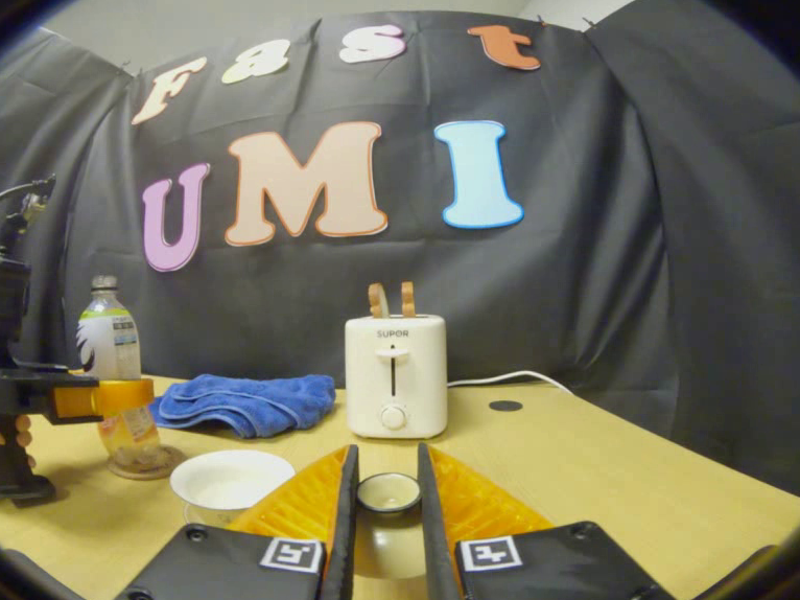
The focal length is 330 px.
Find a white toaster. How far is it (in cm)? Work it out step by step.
Position in the image: (393, 345)
Opposite edges: (345, 376), (446, 376)
Span in pixels = 446 - 345 = 101 px
Physical span: about 13.4 cm
Depth = focal length * physical span / span in pixels = 330 * 13.4 / 101 = 43.8 cm
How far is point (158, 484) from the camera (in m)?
0.24
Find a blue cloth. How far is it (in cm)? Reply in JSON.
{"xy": [262, 408], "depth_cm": 43.1}
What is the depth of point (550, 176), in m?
0.67
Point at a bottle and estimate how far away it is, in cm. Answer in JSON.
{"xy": [104, 332], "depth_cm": 23.5}
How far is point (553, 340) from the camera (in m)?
0.70
